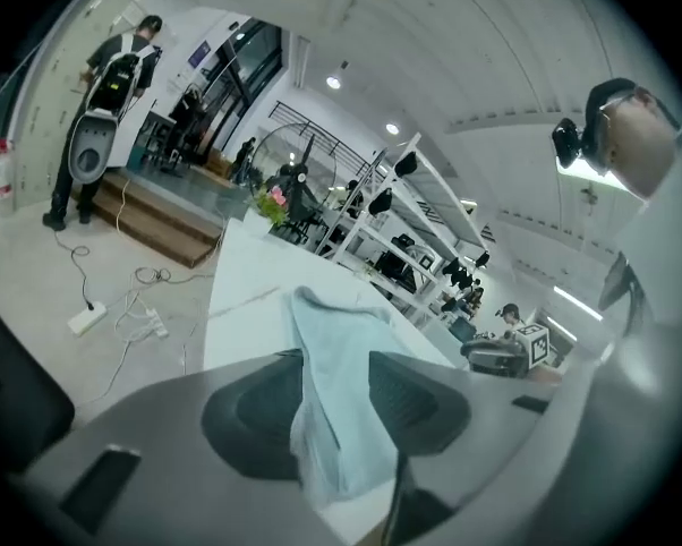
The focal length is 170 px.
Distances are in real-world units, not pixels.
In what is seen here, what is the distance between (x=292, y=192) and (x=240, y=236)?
1.033m

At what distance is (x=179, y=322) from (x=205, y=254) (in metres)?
0.778

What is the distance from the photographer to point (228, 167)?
4.038 metres

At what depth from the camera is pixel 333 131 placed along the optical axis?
211.79 inches

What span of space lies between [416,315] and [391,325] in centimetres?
265.3

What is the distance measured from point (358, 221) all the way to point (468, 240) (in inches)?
79.52

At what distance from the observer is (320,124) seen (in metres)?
5.151

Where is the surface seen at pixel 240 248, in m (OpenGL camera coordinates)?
(-0.234, 0.057, -0.362)

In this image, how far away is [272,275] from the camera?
35.1 centimetres

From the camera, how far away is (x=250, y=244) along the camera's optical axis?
419mm

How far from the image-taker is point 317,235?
11.896 feet

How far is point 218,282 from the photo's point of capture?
0.224 m

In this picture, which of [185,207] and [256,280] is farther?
[185,207]

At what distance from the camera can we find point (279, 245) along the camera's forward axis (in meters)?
0.553

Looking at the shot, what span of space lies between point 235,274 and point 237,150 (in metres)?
6.657

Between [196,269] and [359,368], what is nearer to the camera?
[359,368]

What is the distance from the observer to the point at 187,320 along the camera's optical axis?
2.599ft

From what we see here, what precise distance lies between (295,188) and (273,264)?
1.108 m

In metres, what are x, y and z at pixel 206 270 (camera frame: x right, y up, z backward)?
(-1.160, 0.022, -1.246)

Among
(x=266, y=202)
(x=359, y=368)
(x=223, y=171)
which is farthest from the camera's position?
(x=223, y=171)

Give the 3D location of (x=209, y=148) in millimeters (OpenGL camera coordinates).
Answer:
(-3679, 3504, -3389)

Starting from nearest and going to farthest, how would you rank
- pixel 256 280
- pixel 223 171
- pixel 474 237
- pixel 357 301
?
pixel 256 280
pixel 357 301
pixel 474 237
pixel 223 171

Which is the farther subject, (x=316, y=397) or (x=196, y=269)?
(x=196, y=269)
